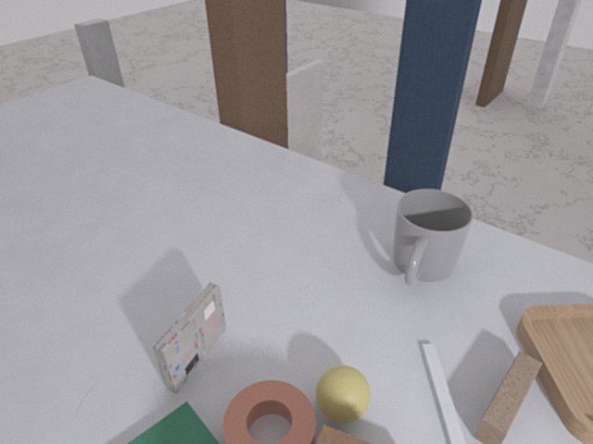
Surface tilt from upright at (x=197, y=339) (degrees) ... 0
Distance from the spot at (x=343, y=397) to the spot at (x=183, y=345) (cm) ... 12.4
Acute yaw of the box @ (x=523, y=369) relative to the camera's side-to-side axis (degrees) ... 49
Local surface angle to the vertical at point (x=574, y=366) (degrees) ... 90
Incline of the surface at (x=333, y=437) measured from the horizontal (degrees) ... 0
